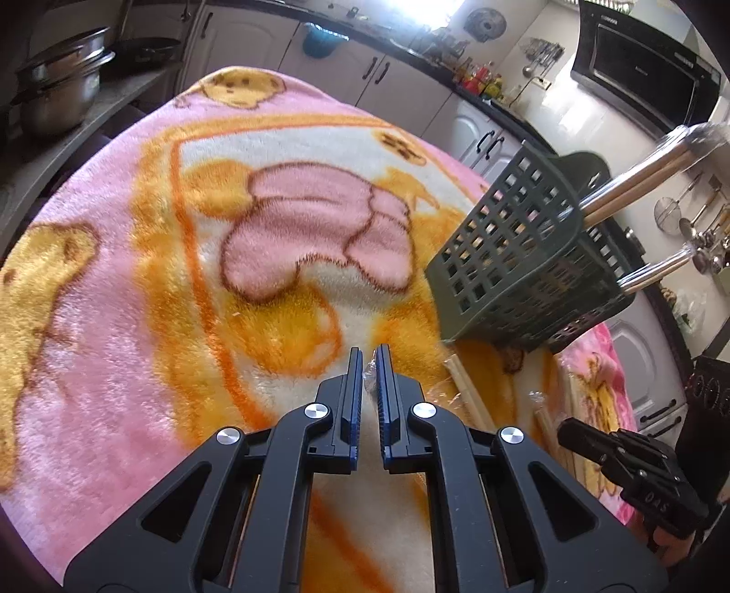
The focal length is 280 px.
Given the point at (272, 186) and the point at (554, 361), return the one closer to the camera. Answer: The point at (272, 186)
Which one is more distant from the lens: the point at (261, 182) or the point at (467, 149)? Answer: The point at (467, 149)
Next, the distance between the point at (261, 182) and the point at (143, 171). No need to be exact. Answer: 92 mm
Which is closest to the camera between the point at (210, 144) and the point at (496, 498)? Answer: The point at (496, 498)
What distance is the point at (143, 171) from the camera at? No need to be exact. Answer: 138 mm
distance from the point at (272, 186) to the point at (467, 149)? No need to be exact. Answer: 1179 mm
